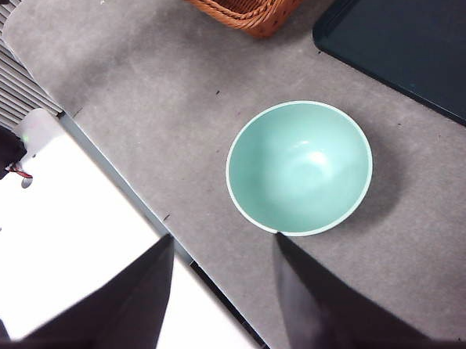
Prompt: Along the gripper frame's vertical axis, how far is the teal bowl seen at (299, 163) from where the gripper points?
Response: Down: 0.057 metres.

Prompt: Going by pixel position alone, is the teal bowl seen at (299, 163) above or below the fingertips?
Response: Above.

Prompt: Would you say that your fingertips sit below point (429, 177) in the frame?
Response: Yes.

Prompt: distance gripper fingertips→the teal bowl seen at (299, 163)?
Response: About 0.240 metres.

